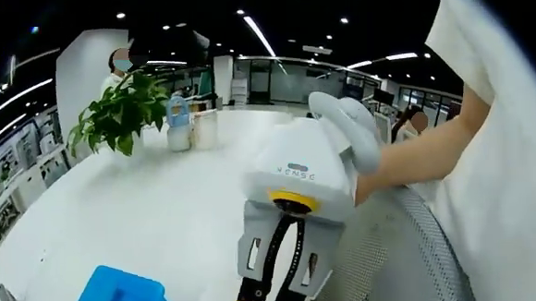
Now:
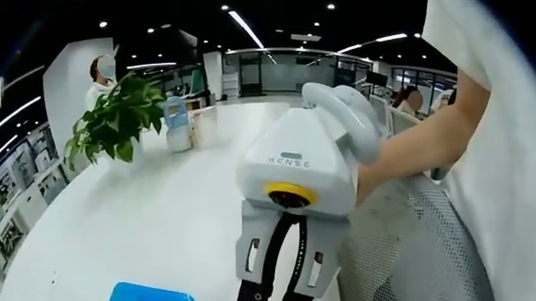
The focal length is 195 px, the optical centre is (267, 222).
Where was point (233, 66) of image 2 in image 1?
[243, 72]
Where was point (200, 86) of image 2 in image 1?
[207, 88]
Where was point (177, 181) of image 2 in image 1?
[171, 178]
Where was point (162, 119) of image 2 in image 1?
[164, 117]
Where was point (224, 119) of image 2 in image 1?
[223, 123]
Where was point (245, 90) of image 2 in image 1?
[253, 98]
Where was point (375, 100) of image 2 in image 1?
[379, 117]
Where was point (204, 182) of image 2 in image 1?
[196, 181]
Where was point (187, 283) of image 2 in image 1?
[168, 274]
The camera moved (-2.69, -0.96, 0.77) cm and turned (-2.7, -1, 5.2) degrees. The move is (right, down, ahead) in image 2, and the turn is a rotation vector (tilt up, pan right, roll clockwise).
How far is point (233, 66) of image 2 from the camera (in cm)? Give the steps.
Match in image 1: (243, 72)
Lens distortion: too large to triangulate
Estimated depth ≈ 407.2 cm
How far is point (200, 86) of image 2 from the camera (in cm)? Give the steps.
Match in image 1: (207, 88)
Lens distortion: too large to triangulate
Estimated depth ≈ 147.4 cm
